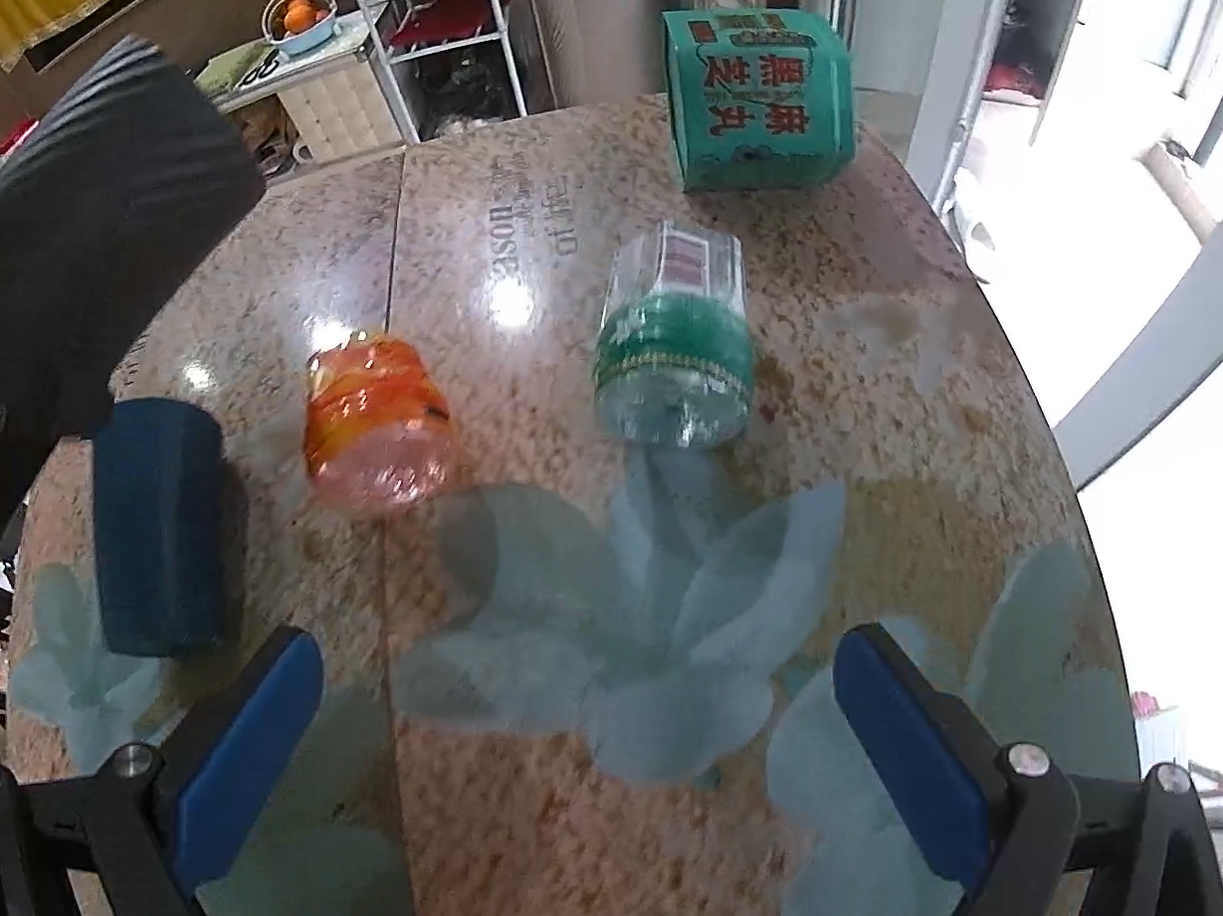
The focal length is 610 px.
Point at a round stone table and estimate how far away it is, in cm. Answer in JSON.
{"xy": [874, 393], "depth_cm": 26.0}
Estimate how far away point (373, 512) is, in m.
0.26
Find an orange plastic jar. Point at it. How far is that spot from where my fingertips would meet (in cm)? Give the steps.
Where the fingertips would meet: at (587, 622), depth ≈ 12.9 cm
Orange plastic jar: at (375, 423), depth ≈ 21.6 cm
Forward = object depth − fingertip depth = 21.6 − 12.9 = 8.7 cm
Right of the fingertips ≈ -7.7 cm
Down from the fingertips ≈ -4.8 cm
Total distance = √(forward² + right² + down²) = √(8.7² + (-7.7)² + (-4.8)²) = 12.6 cm
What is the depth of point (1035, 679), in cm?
19.3
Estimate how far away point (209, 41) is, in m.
1.32
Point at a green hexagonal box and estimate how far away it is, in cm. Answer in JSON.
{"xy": [759, 99], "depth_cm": 25.1}
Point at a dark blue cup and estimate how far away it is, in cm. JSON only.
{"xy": [161, 522], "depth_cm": 22.4}
